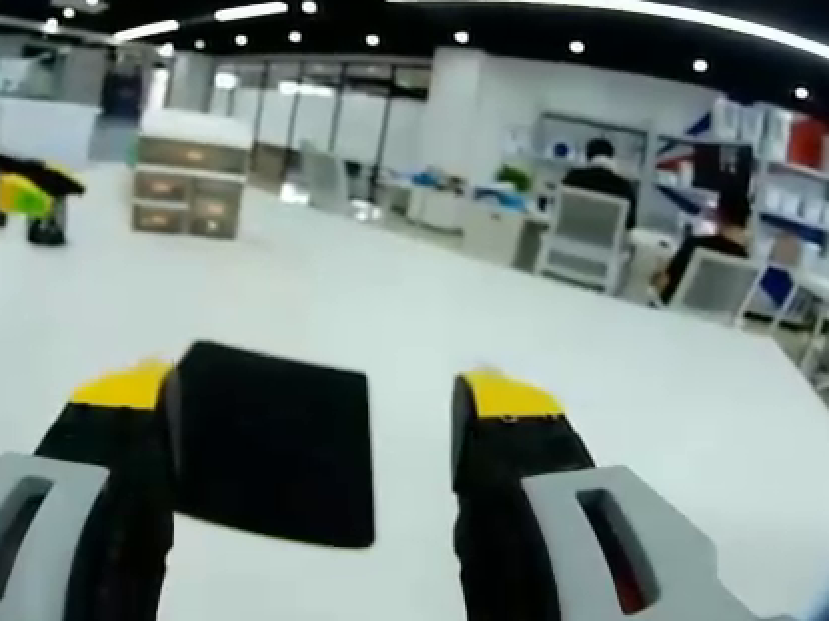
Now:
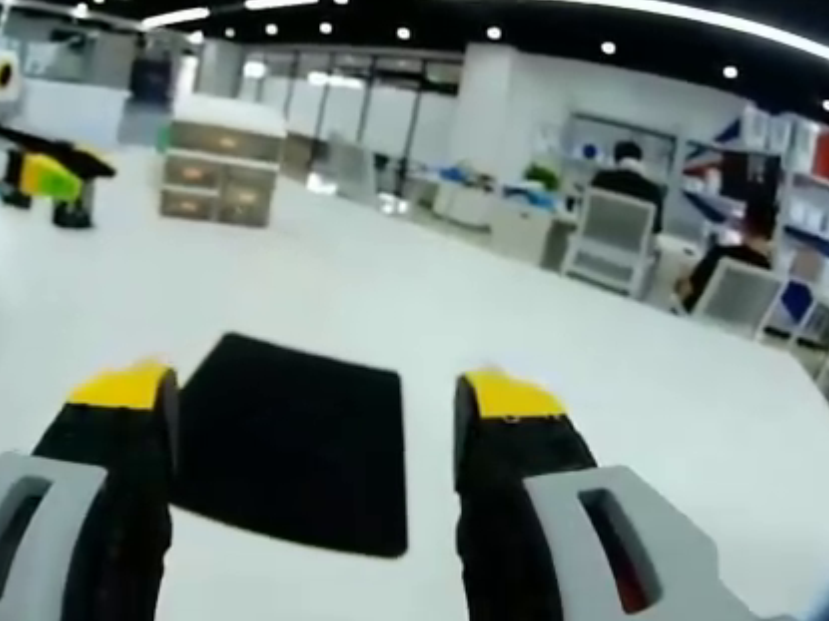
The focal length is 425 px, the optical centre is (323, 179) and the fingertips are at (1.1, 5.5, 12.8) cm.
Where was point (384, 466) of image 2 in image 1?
[354, 462]
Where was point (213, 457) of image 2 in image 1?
[205, 459]
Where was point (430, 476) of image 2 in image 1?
[404, 471]
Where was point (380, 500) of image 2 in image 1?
[350, 494]
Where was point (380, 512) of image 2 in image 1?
[350, 506]
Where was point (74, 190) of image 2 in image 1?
[46, 207]
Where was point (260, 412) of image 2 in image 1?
[232, 415]
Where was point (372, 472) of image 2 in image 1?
[342, 468]
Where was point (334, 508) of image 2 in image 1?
[306, 503]
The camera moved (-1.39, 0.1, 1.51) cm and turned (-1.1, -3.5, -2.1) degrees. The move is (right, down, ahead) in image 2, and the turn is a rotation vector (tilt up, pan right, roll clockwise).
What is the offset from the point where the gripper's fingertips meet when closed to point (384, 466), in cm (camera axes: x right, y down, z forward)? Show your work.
In image 1: (354, 462)
Lens distortion: too large to triangulate
Depth ~ 28.8 cm
Right of the camera ~ 5.0 cm
Down from the camera ~ 23.6 cm
Offset = (right, down, depth) - fingertips = (5.0, 23.6, 28.8) - (1.1, 5.5, 12.8) = (3.9, 18.1, 16.0) cm
If I closed now, would that point be between the fingertips? no
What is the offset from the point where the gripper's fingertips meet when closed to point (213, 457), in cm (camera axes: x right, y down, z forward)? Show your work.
In image 1: (205, 459)
Lens distortion: too large to triangulate
Depth ~ 26.5 cm
Right of the camera ~ -8.4 cm
Down from the camera ~ 21.2 cm
Offset = (right, down, depth) - fingertips = (-8.4, 21.2, 26.5) - (1.1, 5.5, 12.8) = (-9.5, 15.7, 13.7) cm
If I closed now, would that point be between the fingertips? no
